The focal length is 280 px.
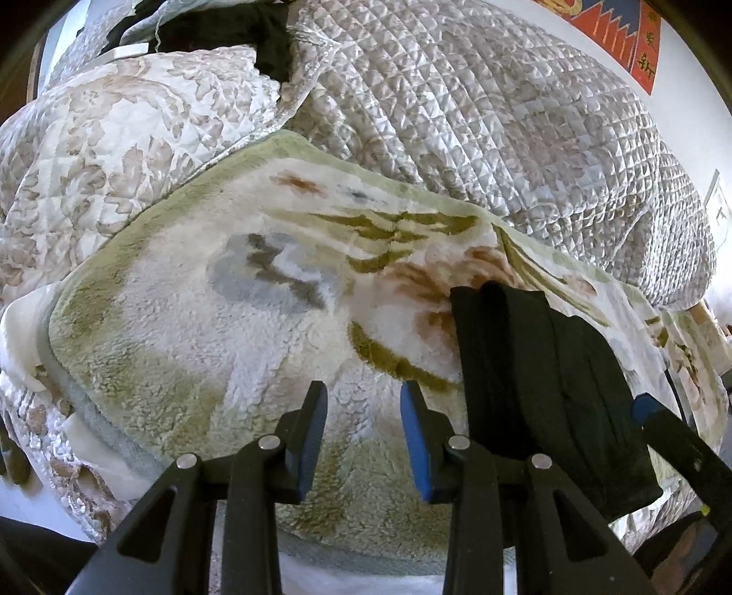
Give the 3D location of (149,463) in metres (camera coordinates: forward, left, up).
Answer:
(0.086, 0.095, -0.067)

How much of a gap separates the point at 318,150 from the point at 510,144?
35.9cm

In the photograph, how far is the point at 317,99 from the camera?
0.377 meters

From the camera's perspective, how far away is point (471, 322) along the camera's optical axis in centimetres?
20.0

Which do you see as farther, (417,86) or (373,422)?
(417,86)

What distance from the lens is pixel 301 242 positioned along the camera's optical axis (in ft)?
0.741

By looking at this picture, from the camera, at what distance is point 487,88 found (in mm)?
354

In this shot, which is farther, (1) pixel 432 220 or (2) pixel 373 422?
(1) pixel 432 220

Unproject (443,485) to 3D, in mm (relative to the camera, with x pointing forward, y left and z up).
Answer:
(63, -22, -46)

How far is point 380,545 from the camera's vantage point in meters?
0.094

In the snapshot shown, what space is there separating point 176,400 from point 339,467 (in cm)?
8.5

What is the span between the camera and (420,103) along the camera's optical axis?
0.383 m

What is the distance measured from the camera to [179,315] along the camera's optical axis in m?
0.141

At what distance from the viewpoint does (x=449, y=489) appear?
0.204 feet

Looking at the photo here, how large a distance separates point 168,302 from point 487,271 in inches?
11.44

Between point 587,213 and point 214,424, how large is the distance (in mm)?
694

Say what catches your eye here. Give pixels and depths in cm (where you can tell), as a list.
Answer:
- black pants (525, 375): 15.6 cm
- floral quilt (114, 137)
- red wall hanging (617, 32)
- floral fleece blanket (192, 330): 13.9 cm
- quilted grey bedspread (481, 114): 38.7 cm

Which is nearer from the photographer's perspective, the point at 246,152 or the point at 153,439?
the point at 153,439
